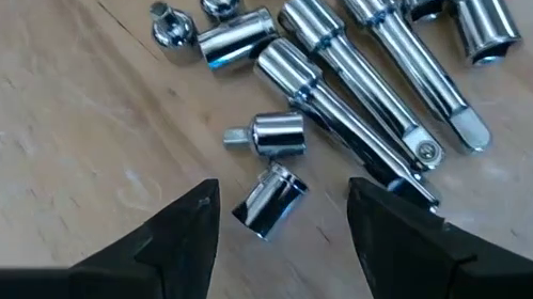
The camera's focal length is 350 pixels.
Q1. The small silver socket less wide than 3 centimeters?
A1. Yep.

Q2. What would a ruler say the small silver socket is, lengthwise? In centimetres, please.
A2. Roughly 2.1 centimeters.

